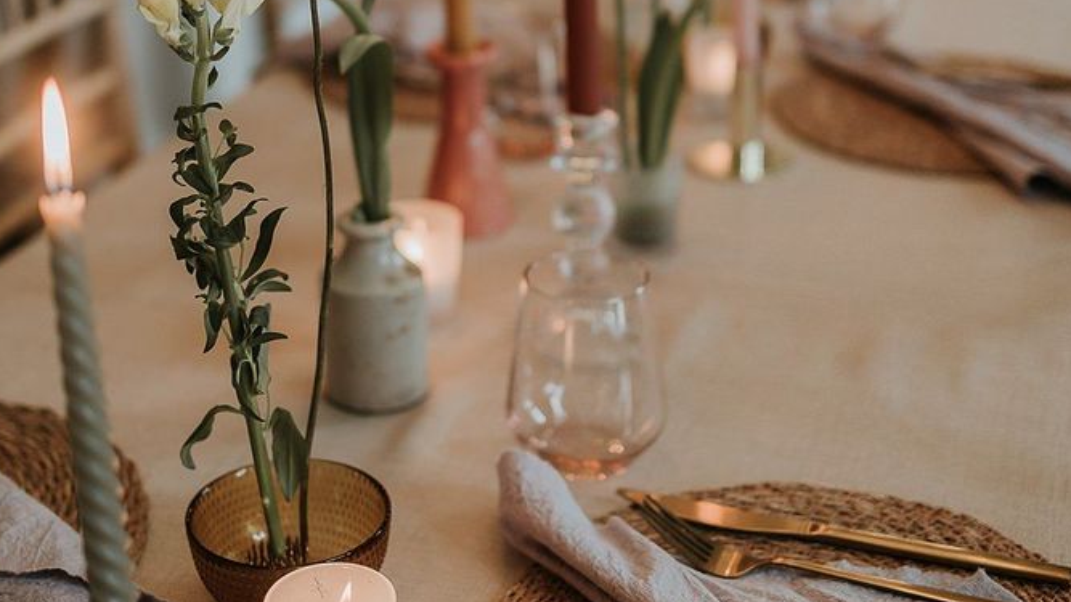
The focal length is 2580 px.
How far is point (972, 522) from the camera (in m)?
1.151
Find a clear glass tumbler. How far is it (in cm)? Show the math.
Position in the image: (585, 365)
Edge pixels: (580, 254), (588, 477)
Size in pixels = sqrt((588 - 580)**2 + (477 - 254)**2) = 223 px
True size ~ 10.6 cm
Depth = focal length * true size / size in pixels = 2580 * 10.6 / 223 = 122.6 cm
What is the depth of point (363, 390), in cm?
126.7
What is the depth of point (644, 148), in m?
1.442
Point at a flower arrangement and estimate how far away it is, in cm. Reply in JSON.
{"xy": [201, 21], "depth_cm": 102.1}
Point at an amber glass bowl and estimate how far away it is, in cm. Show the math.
Position in the image: (244, 530)
Edge pixels: (193, 553), (390, 504)
Size in pixels = sqrt((390 - 193)**2 + (553 - 504)**2) = 203 px
True size ~ 8.8 cm
Depth = focal length * true size / size in pixels = 2580 * 8.8 / 203 = 111.8 cm
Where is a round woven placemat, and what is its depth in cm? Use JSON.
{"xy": [40, 458], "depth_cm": 123.3}
